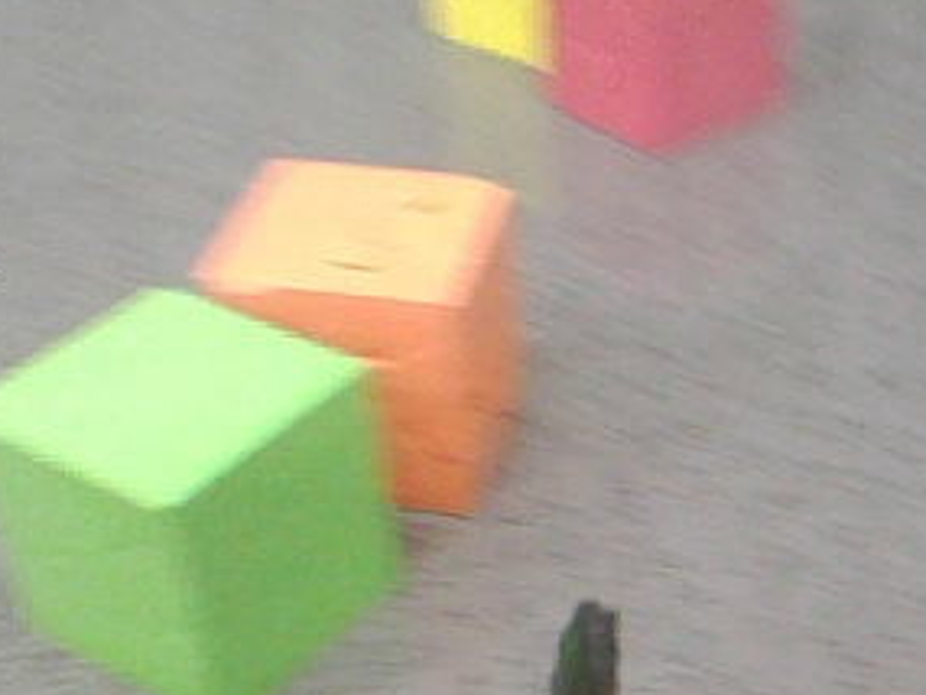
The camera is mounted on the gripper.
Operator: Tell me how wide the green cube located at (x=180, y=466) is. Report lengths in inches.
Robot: approximately 3.7 inches
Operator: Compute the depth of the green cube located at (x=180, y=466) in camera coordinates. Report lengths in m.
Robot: approximately 0.311 meters
